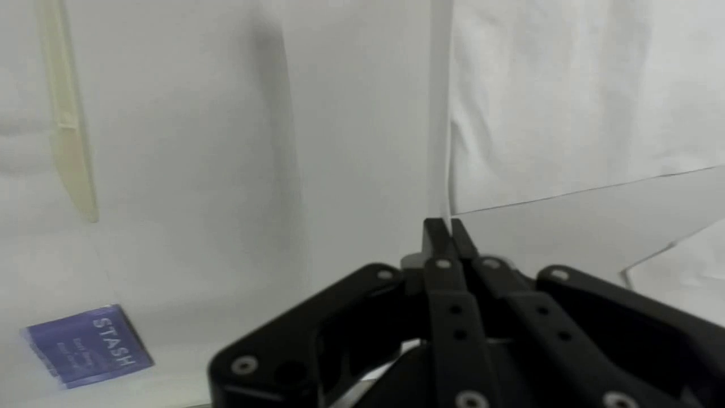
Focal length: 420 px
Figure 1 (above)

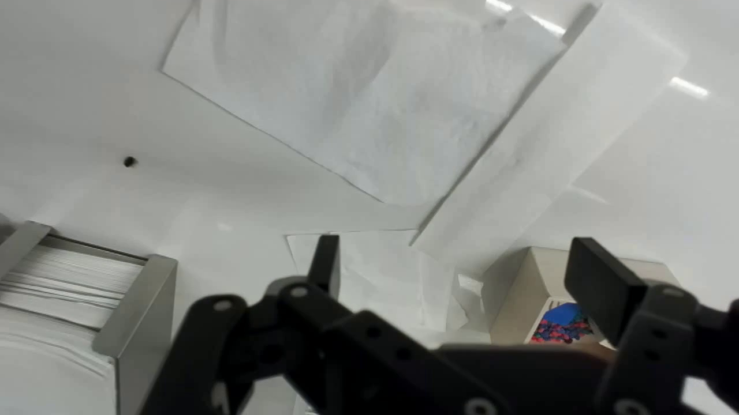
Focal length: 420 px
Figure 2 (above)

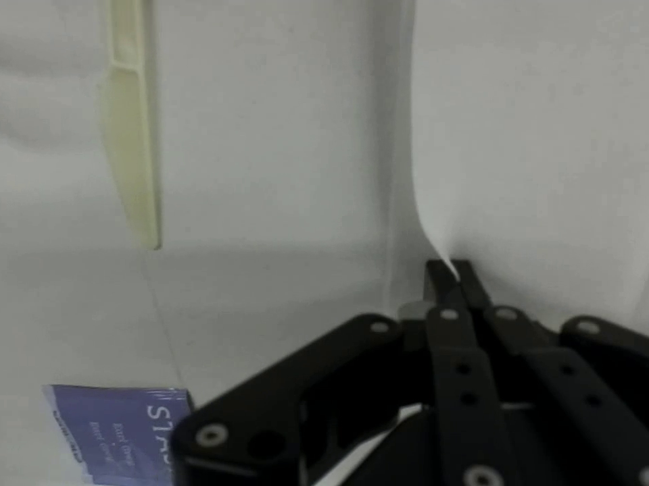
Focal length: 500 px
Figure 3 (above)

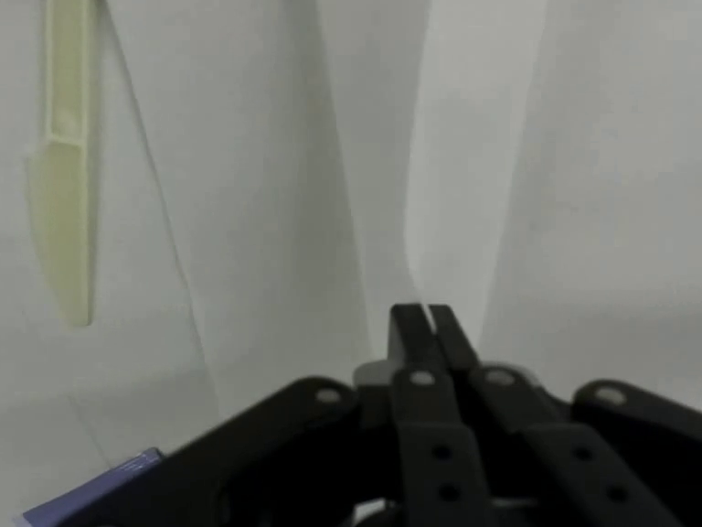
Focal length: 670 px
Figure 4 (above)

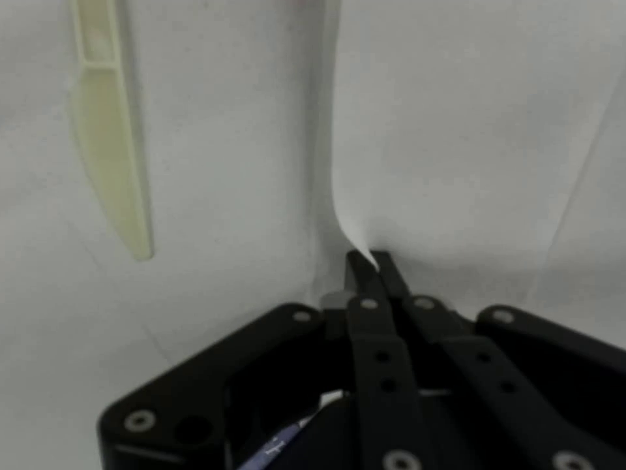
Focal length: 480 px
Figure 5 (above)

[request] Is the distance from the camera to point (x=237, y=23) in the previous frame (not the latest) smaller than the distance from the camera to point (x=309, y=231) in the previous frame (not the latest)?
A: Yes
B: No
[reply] A
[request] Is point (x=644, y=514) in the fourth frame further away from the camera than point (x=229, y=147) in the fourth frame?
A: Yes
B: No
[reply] B
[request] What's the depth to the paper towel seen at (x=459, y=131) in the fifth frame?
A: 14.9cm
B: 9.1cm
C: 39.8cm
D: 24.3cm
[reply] A
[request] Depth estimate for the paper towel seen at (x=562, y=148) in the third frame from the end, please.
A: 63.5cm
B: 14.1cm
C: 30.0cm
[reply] B
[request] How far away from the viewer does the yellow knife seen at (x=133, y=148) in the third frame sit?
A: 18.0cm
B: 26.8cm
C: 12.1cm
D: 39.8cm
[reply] A
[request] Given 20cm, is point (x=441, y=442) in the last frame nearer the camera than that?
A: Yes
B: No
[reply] A
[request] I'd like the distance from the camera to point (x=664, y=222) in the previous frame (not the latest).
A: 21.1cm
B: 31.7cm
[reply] A
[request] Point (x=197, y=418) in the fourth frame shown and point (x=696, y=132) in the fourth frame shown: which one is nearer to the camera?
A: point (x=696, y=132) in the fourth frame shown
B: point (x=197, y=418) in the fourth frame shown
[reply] A
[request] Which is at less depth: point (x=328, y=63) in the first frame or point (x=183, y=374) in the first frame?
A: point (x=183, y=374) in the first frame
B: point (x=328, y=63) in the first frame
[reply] B
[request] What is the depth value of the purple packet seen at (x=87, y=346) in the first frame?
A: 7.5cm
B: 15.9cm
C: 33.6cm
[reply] C
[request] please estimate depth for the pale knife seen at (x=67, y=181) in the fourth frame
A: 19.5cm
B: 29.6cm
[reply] A
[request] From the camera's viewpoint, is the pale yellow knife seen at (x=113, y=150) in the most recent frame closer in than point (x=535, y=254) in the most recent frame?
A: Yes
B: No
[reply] A
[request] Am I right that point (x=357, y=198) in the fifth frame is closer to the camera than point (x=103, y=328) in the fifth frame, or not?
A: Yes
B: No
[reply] A
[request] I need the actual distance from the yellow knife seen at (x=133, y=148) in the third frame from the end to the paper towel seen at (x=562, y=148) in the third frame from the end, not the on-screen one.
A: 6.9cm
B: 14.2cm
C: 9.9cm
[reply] B
